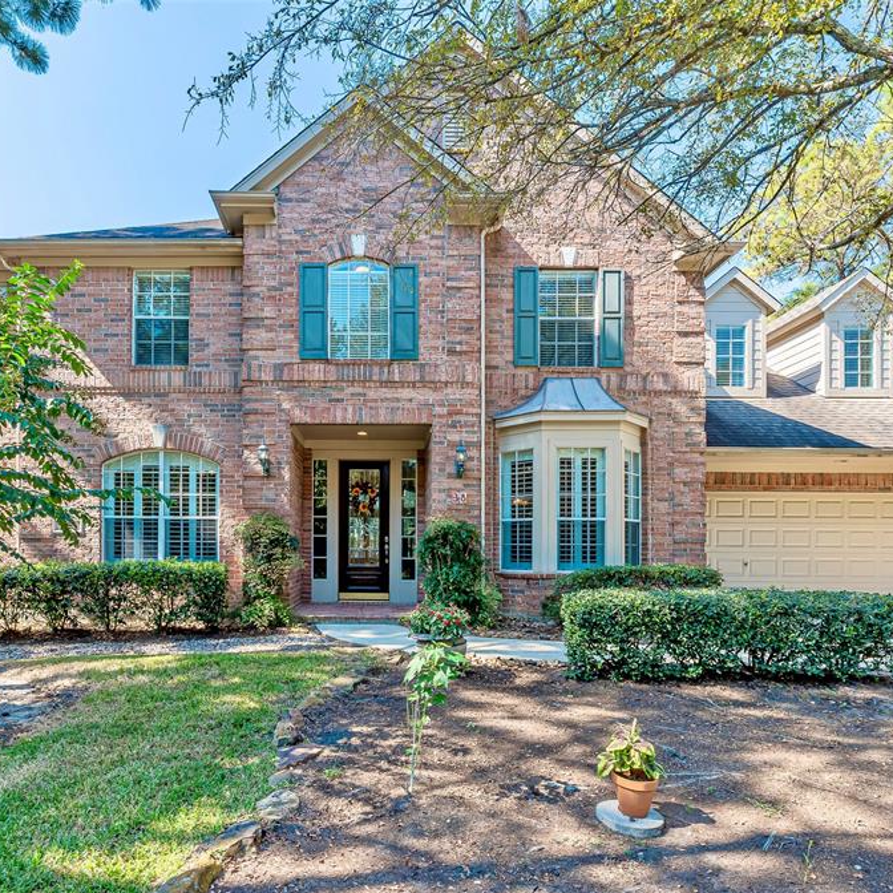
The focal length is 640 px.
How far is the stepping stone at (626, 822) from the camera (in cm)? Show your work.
Opposite edges: (594, 812), (665, 827)
Physical size ≈ 36.8 cm
Size in pixels = √((665 - 594)² + (827 - 812)²) = 73 px
Distance from the camera = focal length × physical size / size in pixels = 640 × 36.8 / 73 = 322.6 cm
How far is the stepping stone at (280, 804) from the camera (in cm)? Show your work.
Opposite edges: (257, 814), (299, 796)
Physical size ≈ 25.0 cm
Size in pixels = √((299 - 257)² + (814 - 796)²) = 46 px
Distance from the camera = focal length × physical size / size in pixels = 640 × 25.0 / 46 = 347.8 cm
